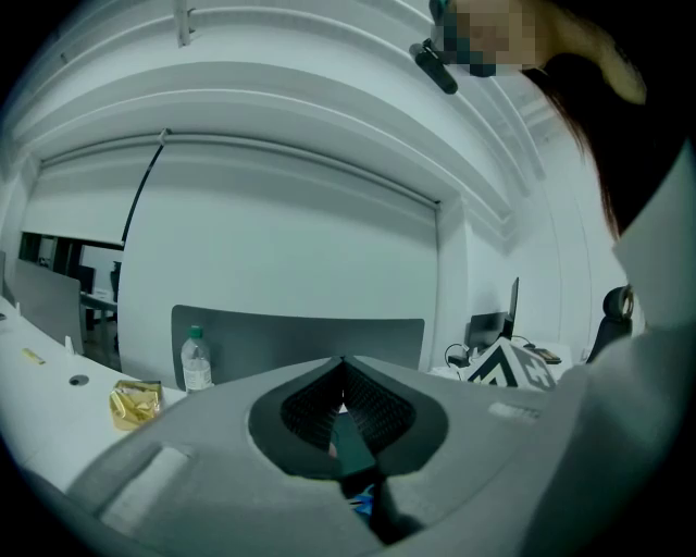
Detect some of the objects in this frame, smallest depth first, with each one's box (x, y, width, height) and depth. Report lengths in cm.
grey desk divider: [172, 306, 252, 82]; 35.9 cm
white roller blind: [119, 144, 318, 241]; 57.0 cm

